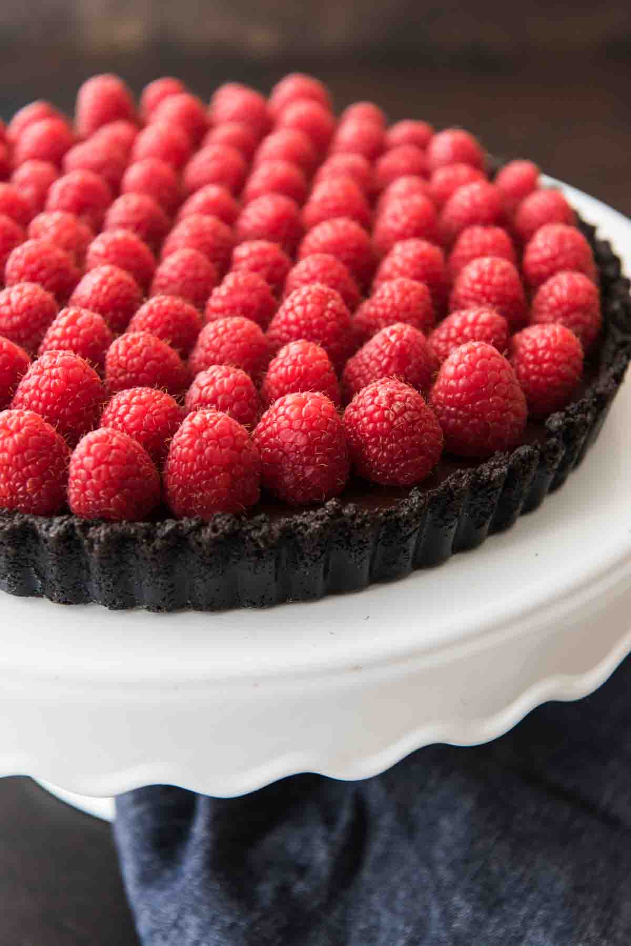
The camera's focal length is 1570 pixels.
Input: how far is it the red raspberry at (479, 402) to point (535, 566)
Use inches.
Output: 1.3 inches
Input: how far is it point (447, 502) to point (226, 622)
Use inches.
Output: 1.9 inches
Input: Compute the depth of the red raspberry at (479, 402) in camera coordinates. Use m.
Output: 0.310 metres
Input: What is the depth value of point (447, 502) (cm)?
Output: 30.4 centimetres
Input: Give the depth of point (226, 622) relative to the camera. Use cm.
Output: 29.9 centimetres
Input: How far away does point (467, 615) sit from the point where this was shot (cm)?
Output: 29.8 centimetres
